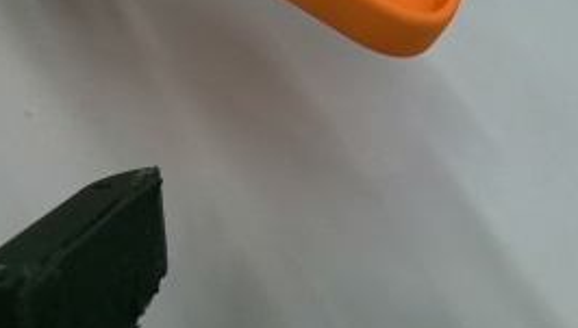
**Could you check which is nearer to the camera, the surface at [274, 74] or the surface at [413, 261]?
A) the surface at [413, 261]
B) the surface at [274, 74]**
A

**Quick one: the surface at [194, 81] nearer the lens than the surface at [470, 57]?
A) Yes
B) No**
A

**What's the depth to the surface at [533, 7]?
A) 25.3 centimetres
B) 59.1 centimetres
C) 38.7 centimetres**
A

**How far off is the surface at [131, 5] from whoever took this picture?
A) 33.3 centimetres
B) 18.6 centimetres
C) 10.4 centimetres**
B

**How far into the scene is the surface at [472, 253], counting from the camera?
A) 16.7 centimetres
B) 30.3 centimetres
C) 9.2 centimetres
D) 55.1 centimetres**
A

